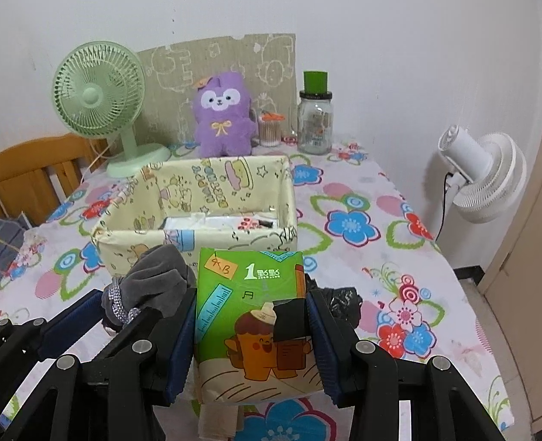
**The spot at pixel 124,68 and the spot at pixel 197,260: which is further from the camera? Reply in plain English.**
The farther one is the spot at pixel 124,68.

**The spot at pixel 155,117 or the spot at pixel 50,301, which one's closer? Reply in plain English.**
The nearer one is the spot at pixel 50,301.

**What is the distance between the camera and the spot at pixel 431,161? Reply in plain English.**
The depth is 0.745 m.

